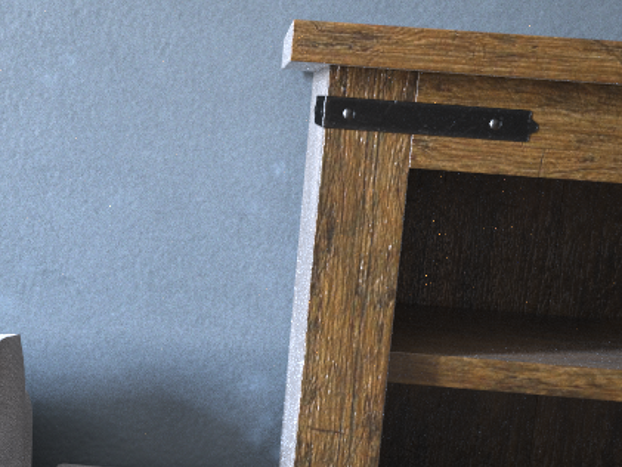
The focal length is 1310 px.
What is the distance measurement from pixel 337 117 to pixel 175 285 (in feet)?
1.71

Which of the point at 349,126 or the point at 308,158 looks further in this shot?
the point at 308,158

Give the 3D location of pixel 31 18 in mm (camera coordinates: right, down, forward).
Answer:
(-365, -282, 1709)

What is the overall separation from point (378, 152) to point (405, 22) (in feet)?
1.49

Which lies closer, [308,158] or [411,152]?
[411,152]

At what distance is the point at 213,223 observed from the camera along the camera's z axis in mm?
1746

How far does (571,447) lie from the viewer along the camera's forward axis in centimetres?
175

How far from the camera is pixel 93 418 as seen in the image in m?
1.77

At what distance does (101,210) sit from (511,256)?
1.77 ft

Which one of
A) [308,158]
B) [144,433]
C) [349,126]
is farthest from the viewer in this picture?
[144,433]

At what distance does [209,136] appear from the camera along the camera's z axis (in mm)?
1734

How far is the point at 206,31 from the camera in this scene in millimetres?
1720

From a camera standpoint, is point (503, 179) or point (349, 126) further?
point (503, 179)

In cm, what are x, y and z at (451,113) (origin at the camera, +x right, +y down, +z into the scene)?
(14, -12, 132)

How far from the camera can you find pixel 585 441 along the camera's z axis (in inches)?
69.0

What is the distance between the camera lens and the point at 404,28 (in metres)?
1.26

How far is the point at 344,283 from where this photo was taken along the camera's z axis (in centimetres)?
133

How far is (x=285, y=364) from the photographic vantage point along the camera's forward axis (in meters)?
1.77

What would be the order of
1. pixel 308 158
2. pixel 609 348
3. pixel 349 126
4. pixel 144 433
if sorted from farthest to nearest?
pixel 144 433
pixel 308 158
pixel 609 348
pixel 349 126

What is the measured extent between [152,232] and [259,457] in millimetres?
341

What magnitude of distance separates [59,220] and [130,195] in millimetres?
102

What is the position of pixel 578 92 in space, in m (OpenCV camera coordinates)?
(0.26, -0.14, 1.32)

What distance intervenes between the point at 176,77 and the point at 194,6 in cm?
9
